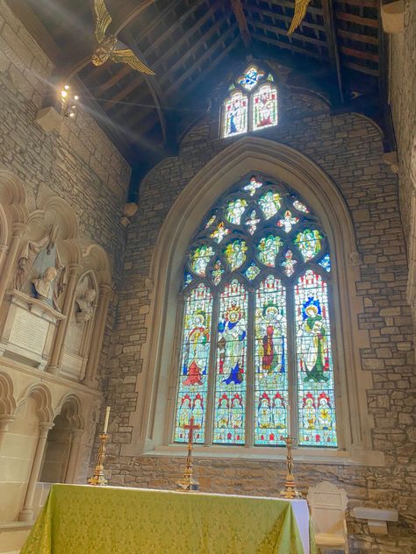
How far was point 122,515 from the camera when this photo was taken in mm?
3012

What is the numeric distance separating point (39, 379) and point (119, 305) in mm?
2122

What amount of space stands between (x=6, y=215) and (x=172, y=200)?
3.10 meters

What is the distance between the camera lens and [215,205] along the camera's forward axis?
7941 mm

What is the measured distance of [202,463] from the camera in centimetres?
570

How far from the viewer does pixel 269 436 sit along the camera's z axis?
5.85m

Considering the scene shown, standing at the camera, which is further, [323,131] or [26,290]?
[323,131]

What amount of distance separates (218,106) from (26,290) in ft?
16.9

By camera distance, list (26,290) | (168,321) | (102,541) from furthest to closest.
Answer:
(168,321) > (26,290) > (102,541)

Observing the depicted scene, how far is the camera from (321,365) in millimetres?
5965

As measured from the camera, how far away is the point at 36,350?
18.1ft

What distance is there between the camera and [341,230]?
6.45 metres

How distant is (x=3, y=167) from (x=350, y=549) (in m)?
5.77

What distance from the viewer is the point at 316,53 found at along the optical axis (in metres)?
7.61

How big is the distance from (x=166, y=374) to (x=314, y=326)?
233cm

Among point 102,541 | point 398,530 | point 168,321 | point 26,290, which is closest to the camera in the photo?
point 102,541

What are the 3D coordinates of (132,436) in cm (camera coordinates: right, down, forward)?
(-107, 224, 620)

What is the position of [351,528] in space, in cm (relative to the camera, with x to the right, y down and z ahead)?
(156, 274, 480)

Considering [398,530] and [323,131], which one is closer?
[398,530]

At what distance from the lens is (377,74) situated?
6867 millimetres

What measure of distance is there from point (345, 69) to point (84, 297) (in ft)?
18.5

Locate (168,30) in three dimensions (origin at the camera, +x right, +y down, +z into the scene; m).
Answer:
(-0.66, -4.06, 7.24)

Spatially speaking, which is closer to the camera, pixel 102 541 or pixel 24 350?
pixel 102 541
